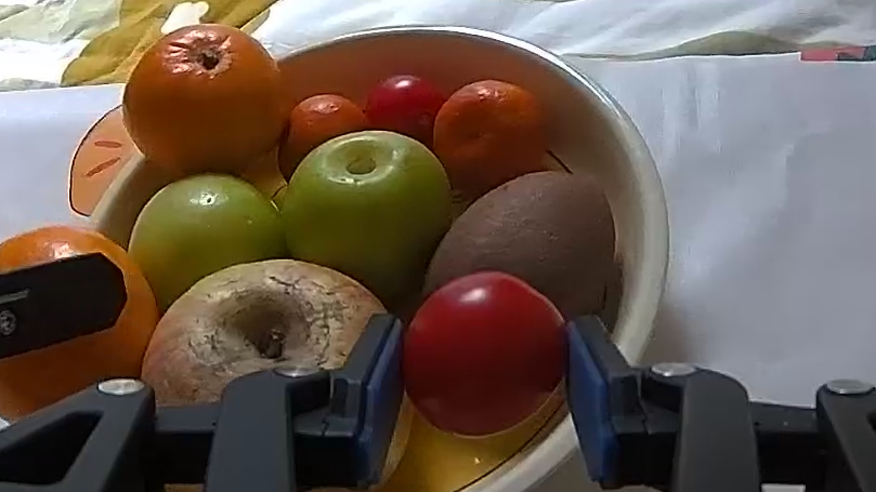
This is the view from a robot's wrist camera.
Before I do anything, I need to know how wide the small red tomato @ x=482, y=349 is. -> 3.0 cm
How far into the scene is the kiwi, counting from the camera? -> 22.9 cm
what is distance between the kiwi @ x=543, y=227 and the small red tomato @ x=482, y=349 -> 9.7 cm
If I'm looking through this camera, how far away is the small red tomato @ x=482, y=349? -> 13.4 cm
